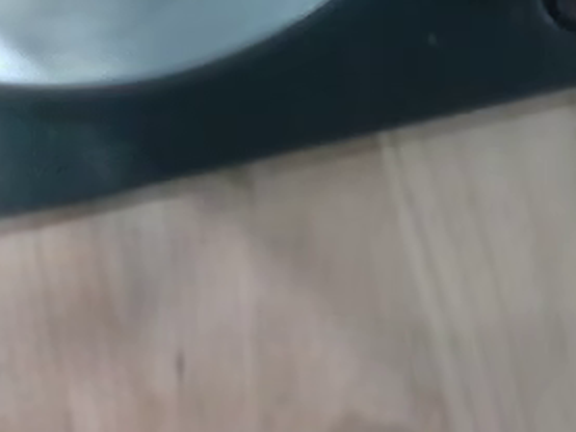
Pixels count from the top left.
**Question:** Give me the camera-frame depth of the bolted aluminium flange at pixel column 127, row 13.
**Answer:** 0.165 m

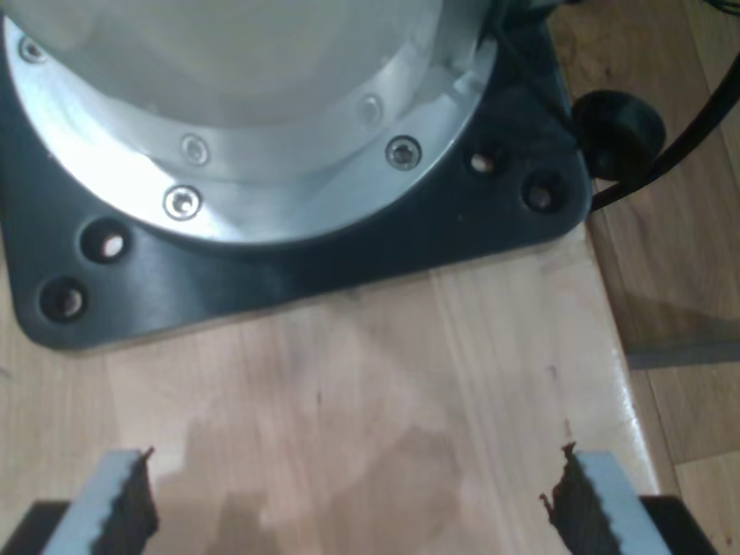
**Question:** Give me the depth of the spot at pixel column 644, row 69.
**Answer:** 0.950 m

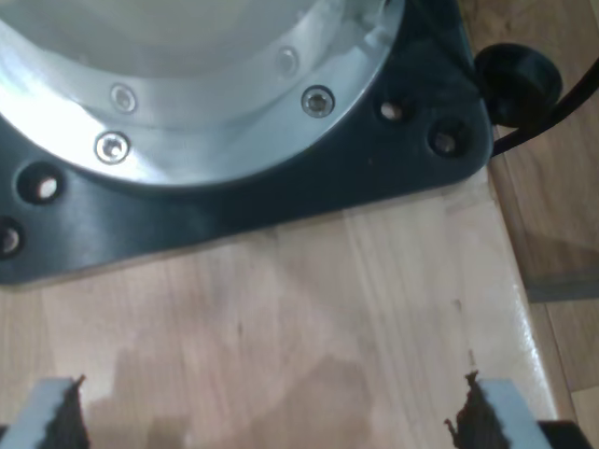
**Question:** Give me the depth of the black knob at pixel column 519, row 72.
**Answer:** 0.177 m

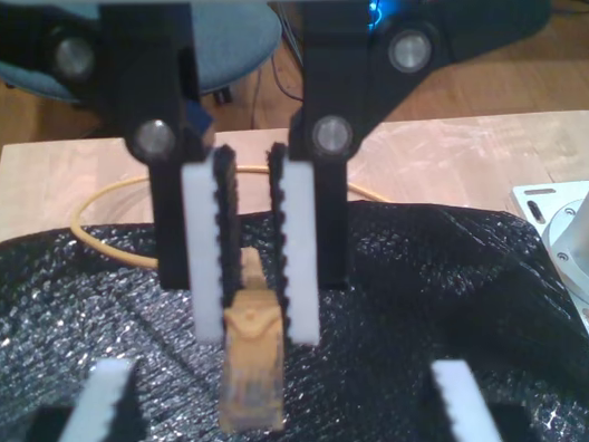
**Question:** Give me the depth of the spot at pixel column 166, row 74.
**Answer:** 0.112 m

